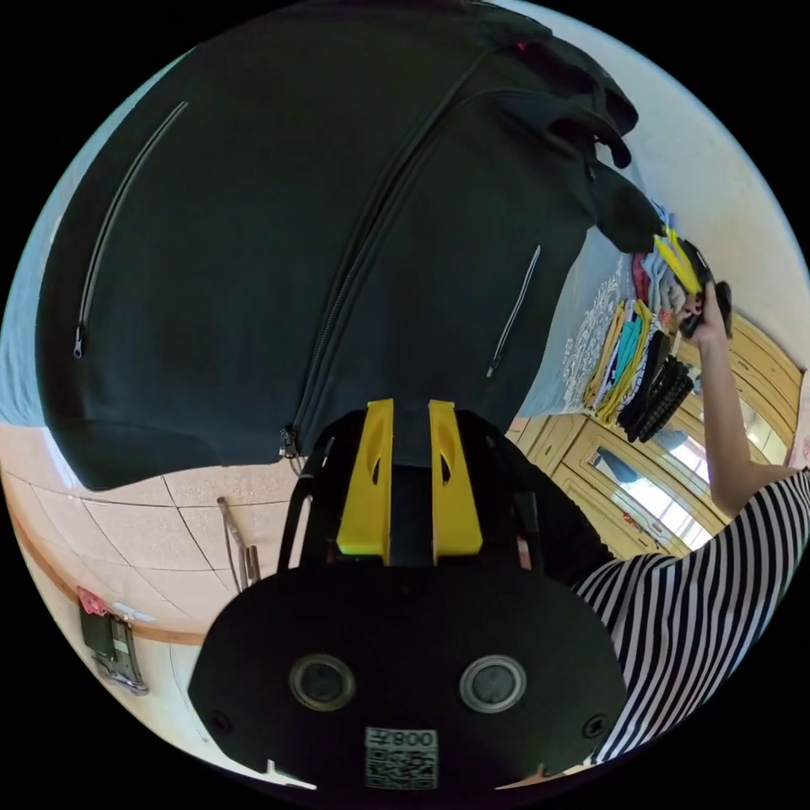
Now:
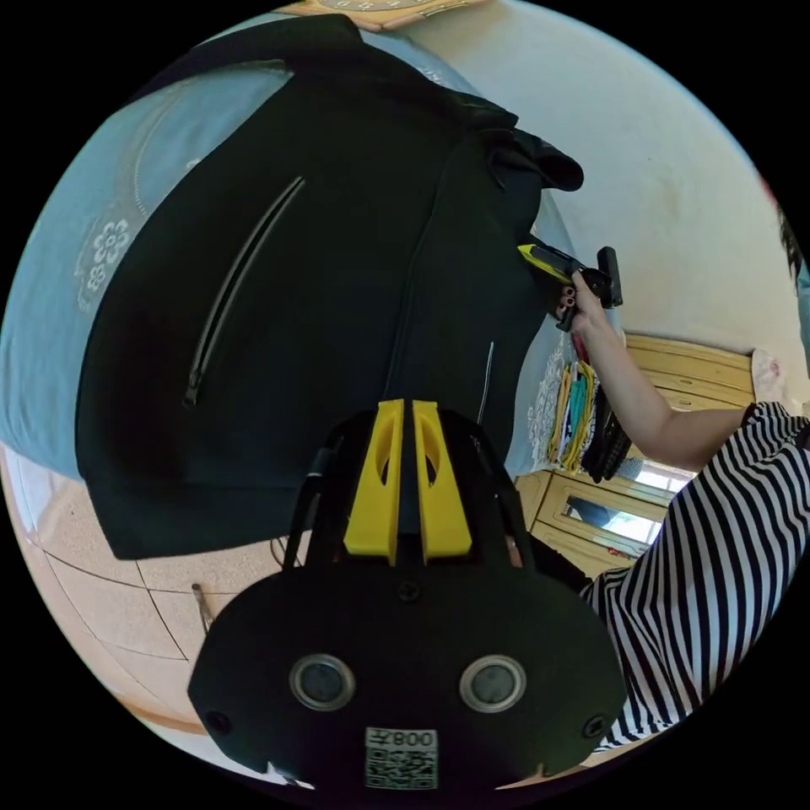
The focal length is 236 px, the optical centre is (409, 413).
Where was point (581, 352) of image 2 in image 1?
[641, 290]
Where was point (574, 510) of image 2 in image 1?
[601, 461]
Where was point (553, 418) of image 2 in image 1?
[597, 358]
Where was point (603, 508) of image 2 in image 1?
[630, 469]
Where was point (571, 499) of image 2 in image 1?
[601, 449]
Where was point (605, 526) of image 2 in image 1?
[626, 488]
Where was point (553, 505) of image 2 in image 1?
[582, 452]
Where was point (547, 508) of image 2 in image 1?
[574, 453]
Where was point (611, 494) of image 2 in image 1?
[641, 456]
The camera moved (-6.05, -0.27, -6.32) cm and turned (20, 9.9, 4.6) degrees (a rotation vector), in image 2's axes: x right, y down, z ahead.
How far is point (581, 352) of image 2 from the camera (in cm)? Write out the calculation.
Match in image 1: (641, 290)
Lens distortion: too large to triangulate
Depth by eye: about 86.4 cm
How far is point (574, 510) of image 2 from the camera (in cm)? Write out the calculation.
Match in image 1: (601, 461)
Lens distortion: too large to triangulate
Depth by eye: about 145.8 cm
